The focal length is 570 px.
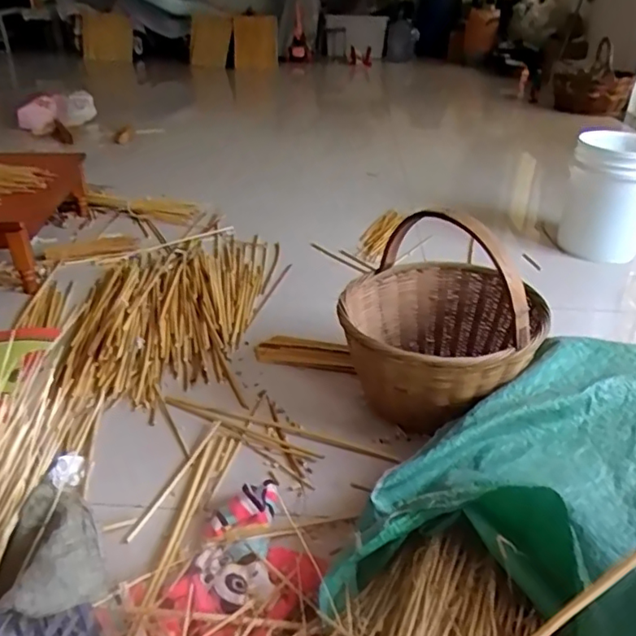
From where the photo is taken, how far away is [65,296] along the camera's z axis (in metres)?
1.701

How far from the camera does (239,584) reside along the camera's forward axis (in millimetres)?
890

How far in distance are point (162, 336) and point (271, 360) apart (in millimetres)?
283

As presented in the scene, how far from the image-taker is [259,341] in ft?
4.978

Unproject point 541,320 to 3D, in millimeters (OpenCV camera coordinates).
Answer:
(459, 6, 1181)

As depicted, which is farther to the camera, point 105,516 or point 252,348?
point 252,348

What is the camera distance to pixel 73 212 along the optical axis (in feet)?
6.938

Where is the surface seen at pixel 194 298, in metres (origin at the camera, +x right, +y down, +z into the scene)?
(-0.347, -0.056, 1.620)

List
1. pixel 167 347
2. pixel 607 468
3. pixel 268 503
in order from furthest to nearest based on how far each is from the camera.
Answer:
pixel 167 347 > pixel 268 503 > pixel 607 468

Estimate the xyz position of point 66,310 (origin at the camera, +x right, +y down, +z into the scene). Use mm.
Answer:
(-739, -23, 1685)

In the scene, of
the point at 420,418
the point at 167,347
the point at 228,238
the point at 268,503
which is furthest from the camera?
the point at 228,238

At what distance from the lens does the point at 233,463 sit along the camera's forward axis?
1128 millimetres

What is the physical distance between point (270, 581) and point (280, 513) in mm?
144

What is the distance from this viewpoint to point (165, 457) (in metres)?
1.148

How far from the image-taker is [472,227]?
1060 millimetres

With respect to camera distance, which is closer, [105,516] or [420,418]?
[105,516]

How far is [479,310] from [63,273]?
4.063 feet

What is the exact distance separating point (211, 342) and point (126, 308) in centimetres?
26.3

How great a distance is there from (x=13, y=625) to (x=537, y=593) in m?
0.607

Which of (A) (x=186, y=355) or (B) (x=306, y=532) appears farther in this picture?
(A) (x=186, y=355)

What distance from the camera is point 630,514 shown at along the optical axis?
2.721ft

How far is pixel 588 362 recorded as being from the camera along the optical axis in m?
1.131

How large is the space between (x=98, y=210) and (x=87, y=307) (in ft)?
2.235
